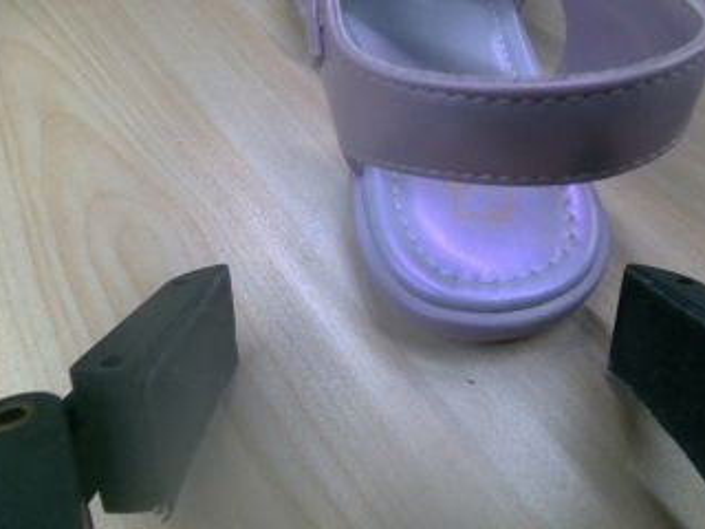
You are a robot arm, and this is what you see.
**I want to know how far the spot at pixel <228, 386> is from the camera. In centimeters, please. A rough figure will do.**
About 10 centimeters.

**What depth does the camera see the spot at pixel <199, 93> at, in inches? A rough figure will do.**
About 6 inches.

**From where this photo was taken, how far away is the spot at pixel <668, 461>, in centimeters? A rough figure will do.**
About 9 centimeters.

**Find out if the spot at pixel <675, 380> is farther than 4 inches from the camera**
Nope.

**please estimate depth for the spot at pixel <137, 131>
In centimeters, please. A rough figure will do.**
About 14 centimeters.

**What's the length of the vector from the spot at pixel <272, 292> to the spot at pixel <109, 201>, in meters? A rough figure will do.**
About 0.05 meters.

